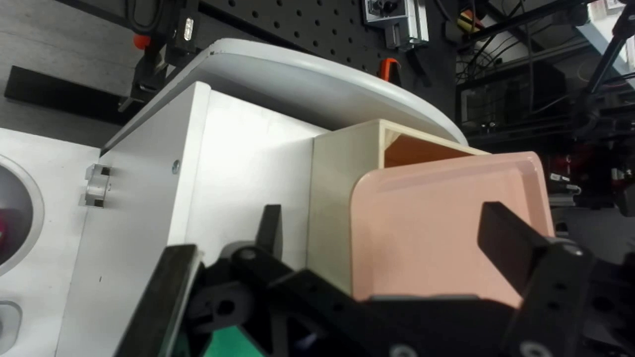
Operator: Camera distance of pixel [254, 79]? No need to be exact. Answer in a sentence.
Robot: Pixel [254, 79] sits about 22 cm away.
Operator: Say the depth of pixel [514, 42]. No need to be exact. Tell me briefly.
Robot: Around 187 cm.
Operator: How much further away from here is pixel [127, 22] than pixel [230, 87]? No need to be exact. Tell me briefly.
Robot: Something like 6 cm.
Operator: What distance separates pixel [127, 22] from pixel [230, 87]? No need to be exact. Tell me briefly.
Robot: Best guess: 13 cm.
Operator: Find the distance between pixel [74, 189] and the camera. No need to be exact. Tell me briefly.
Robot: Maybe 48 cm.
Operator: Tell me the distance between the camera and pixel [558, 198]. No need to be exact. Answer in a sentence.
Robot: That's 128 cm.
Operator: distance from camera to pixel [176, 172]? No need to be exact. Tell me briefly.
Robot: About 19 cm.
